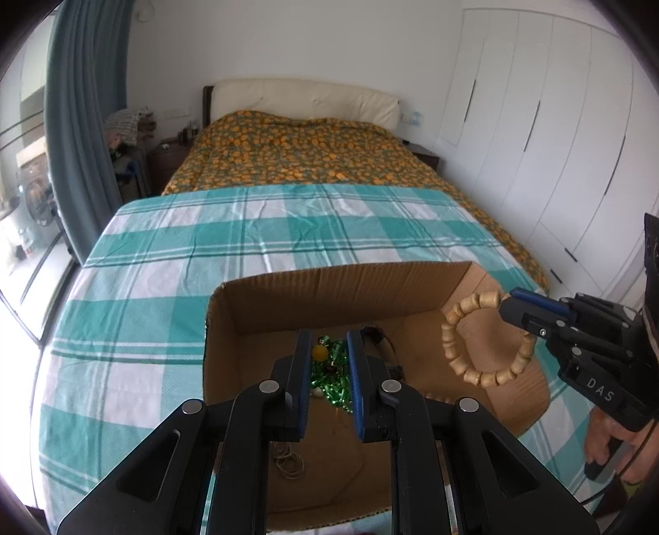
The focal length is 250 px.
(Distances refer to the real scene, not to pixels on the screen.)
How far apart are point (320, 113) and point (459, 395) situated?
86.16 inches

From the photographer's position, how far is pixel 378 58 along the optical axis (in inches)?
66.63

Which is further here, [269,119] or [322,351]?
[269,119]

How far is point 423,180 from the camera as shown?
4.993 ft

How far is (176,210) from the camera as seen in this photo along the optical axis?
447 millimetres

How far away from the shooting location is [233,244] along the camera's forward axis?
38.7 centimetres

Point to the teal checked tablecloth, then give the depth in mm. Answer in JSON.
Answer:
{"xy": [205, 238], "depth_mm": 389}

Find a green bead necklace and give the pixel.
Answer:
[333,375]

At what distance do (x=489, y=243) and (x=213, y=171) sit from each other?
1391 mm

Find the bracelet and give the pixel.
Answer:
(486, 341)

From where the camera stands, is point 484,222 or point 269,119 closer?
point 484,222

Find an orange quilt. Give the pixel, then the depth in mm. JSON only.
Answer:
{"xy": [304, 152], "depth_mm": 1608}

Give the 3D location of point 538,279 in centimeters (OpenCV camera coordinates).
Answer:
(103.0, 3.4, 92.5)

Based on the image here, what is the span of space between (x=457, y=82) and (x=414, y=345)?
2.895 meters

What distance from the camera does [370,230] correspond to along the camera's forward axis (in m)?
0.463

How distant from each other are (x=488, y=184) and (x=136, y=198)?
10.042 ft

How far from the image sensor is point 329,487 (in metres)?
0.163

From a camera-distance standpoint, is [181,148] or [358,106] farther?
[358,106]

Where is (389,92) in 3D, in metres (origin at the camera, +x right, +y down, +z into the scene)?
(0.606, -1.751, 1.962)

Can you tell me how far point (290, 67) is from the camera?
162.7cm

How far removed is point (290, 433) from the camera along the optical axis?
0.213ft

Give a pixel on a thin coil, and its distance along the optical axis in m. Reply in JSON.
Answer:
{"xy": [288, 460], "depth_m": 0.177}

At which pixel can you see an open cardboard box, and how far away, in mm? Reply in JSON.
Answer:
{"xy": [329, 288], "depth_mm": 245}
